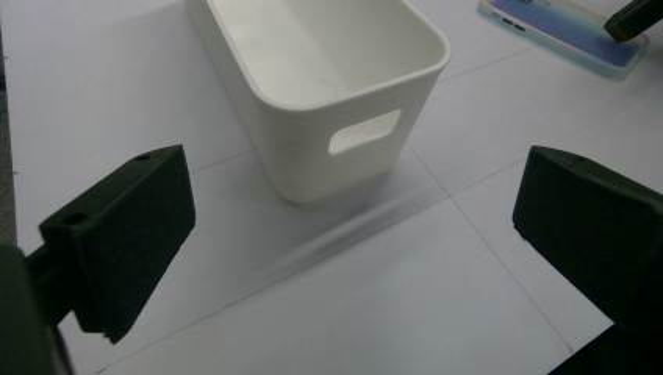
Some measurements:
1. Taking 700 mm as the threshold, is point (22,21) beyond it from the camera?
no
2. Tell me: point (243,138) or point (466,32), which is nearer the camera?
point (243,138)
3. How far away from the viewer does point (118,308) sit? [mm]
64
